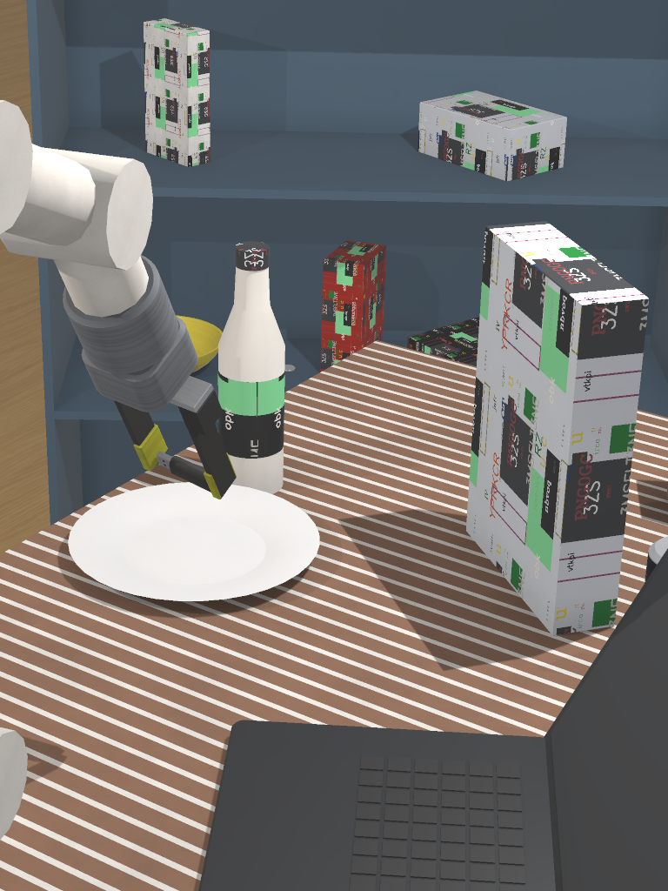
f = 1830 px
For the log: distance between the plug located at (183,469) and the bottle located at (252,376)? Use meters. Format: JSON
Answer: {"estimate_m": 0.35}
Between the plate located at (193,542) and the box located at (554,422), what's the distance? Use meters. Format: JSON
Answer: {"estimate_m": 0.35}
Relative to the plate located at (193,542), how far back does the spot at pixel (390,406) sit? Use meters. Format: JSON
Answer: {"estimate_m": 0.28}
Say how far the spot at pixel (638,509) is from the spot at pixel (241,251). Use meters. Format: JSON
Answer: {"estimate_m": 0.43}
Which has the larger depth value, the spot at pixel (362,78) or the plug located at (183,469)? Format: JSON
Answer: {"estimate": "spot at pixel (362,78)"}
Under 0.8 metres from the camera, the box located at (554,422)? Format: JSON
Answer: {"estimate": false}
